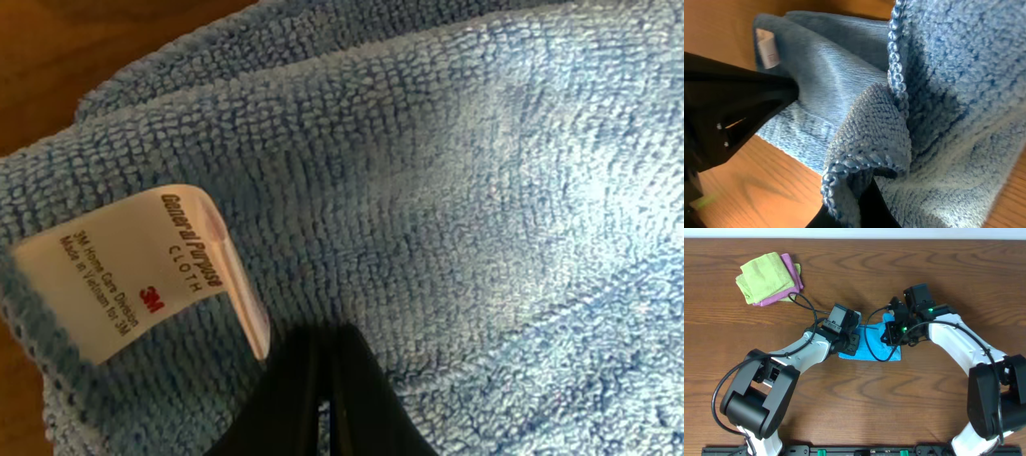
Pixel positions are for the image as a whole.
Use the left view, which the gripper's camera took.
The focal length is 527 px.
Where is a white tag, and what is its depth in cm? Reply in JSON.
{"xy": [147, 270], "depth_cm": 7.9}
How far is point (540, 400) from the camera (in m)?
0.099
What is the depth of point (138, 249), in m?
0.078
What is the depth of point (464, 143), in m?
0.088
